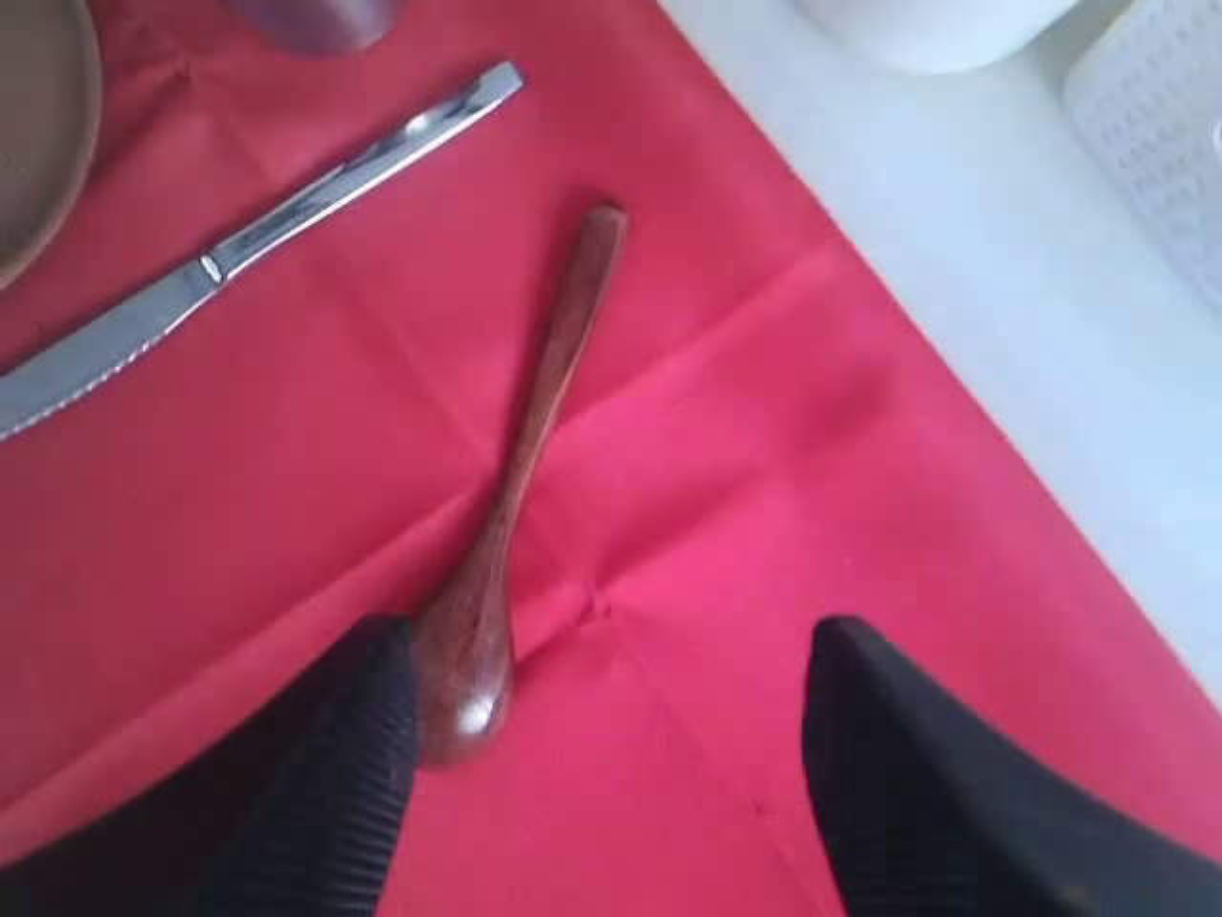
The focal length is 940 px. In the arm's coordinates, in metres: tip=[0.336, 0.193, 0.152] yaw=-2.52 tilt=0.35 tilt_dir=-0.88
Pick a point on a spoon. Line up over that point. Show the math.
Spoon: pixel (520, 476)
Where the gripper would land: (613, 529)
Offset right in the picture ≈ -0.028 m
Offset up in the picture ≈ 0.015 m
Picture right, in the arm's axes = (cos(yaw), sin(yaw)) = (cos(-2.52), sin(-2.52)) = (-0.813, -0.582)
Picture up, in the arm's axes = (-sin(yaw), cos(yaw)) = (0.582, -0.813)
Move = offset right * picture right + offset up * picture up = -0.028 * (-0.813, -0.582) + 0.015 * (0.582, -0.813) = (0.031, 0.004) m
New position = tip + move = (0.336, 0.193) + (0.031, 0.004) = (0.367, 0.197) m
Distance to move = sqrt(0.031^2 + 0.004^2) = 0.031 m
Lined up before the move (within 0.02 m)? 0.031 >= 0.02, so no
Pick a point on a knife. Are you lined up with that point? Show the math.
Knife: pixel (251, 237)
Where the gripper would land: (613, 529)
Offset right in the picture ≈ -0.111 m
Offset up in the picture ≈ 0.086 m
Picture right, in the arm's axes = (cos(yaw), sin(yaw)) = (cos(-2.52), sin(-2.52)) = (-0.813, -0.582)
Picture up, in the arm's axes = (-sin(yaw), cos(yaw)) = (0.582, -0.813)
Move = offset right * picture right + offset up * picture up = -0.111 * (-0.813, -0.582) + 0.086 * (0.582, -0.813) = (0.140, -0.005) m
New position = tip + move = (0.336, 0.193) + (0.140, -0.005) = (0.476, 0.188) m
Distance to move = sqrt(0.140^2 + (-0.005)^2) = 0.140 m
Lined up (within 0.02 m)? 0.140 >= 0.02, so no
